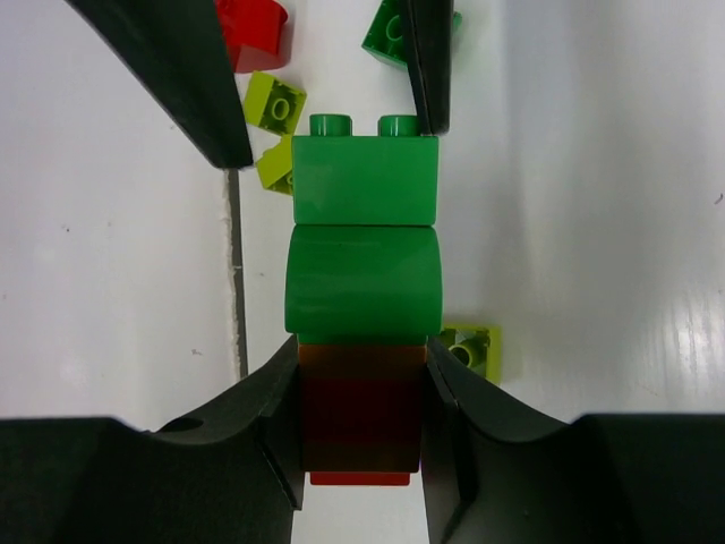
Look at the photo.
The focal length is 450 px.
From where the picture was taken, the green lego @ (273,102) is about 27.4 cm away.
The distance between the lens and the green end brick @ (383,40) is 24.0 cm.
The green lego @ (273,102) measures 3.6 cm across.
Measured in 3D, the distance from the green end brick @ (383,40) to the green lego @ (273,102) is 7.8 cm.
